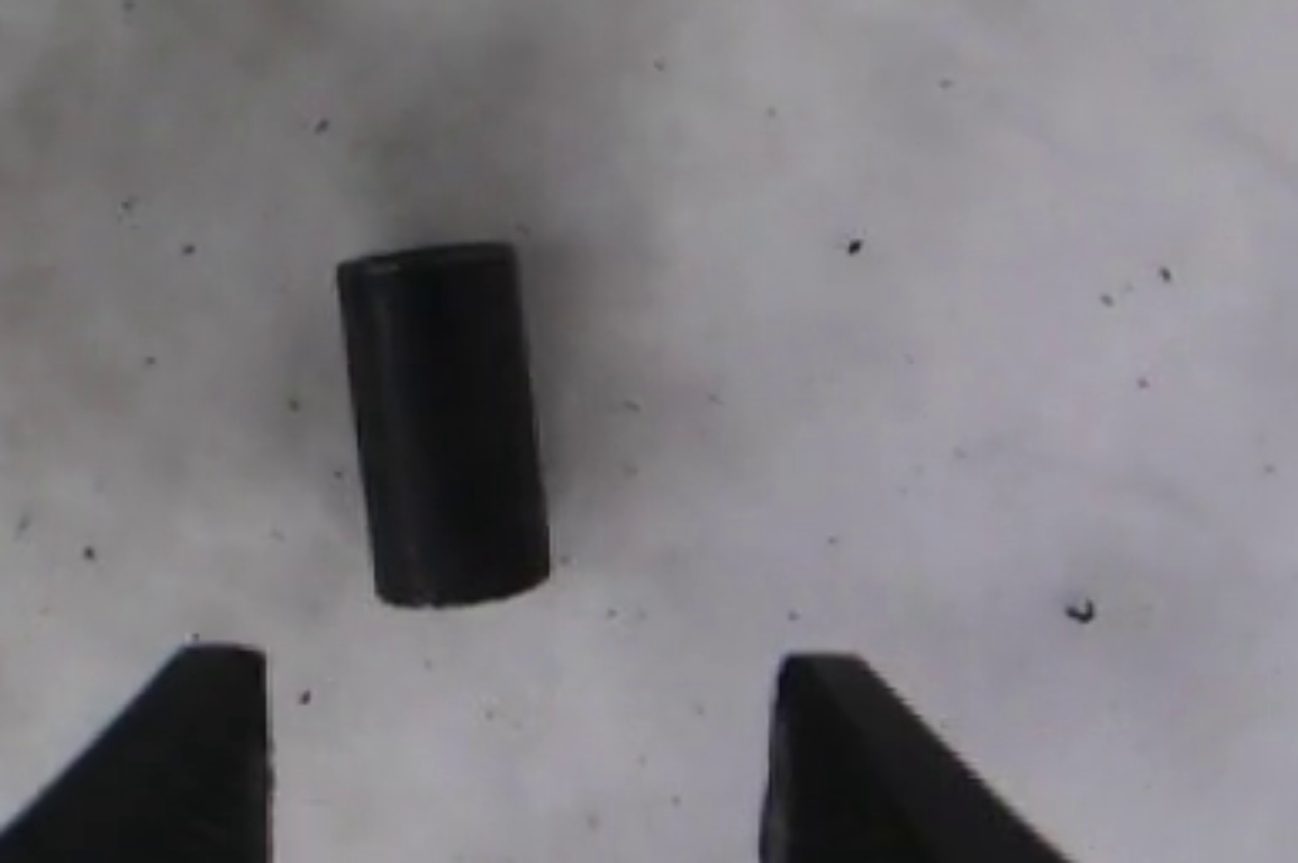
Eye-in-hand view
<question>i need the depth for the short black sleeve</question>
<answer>6 inches</answer>
